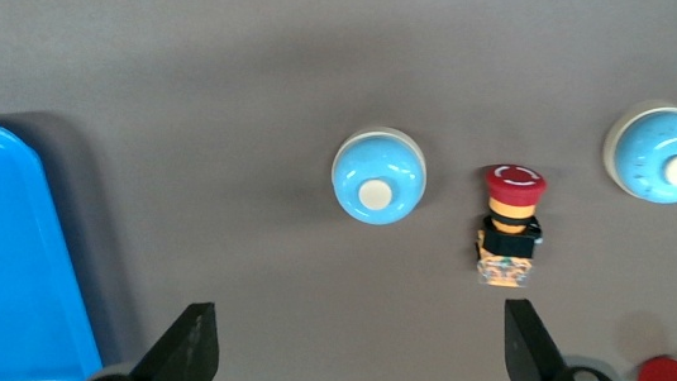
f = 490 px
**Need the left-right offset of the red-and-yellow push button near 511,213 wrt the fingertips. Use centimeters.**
8.8cm right

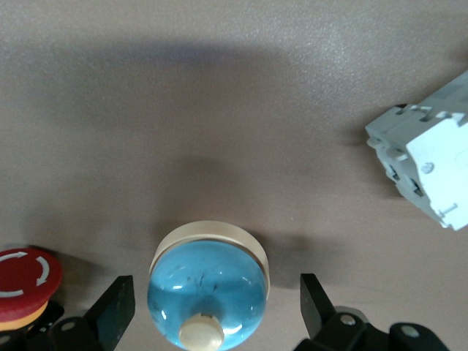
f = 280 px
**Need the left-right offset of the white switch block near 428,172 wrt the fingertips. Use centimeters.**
7.9cm right

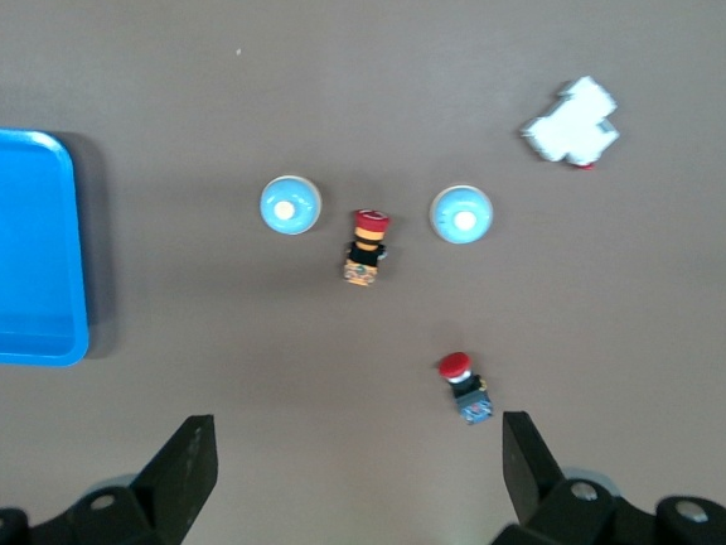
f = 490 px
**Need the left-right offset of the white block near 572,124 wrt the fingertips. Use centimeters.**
19.3cm right

